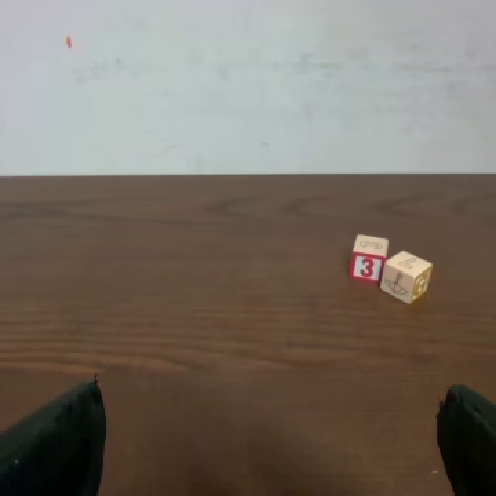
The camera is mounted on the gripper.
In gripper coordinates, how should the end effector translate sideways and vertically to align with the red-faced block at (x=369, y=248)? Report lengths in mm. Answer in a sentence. In the tool frame, pointing the fingers straight at the red-faced block at (x=369, y=248) calls for a shift of 86 millimeters to the right and 103 millimeters down.
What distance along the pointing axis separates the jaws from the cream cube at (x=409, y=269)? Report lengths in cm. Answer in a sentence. Looking down the gripper's axis, the fingertips are behind the cream cube at (x=409, y=269) by 25.7 centimeters.
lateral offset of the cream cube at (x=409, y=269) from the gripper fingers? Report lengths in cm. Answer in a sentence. Taken left-right from the claw, the cream cube at (x=409, y=269) is located 11.4 centimeters to the right.
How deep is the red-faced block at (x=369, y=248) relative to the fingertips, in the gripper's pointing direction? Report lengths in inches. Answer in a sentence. Ignoring sideways offset, the red-faced block at (x=369, y=248) is ahead of the fingertips along the gripper's axis by 11.3 inches.
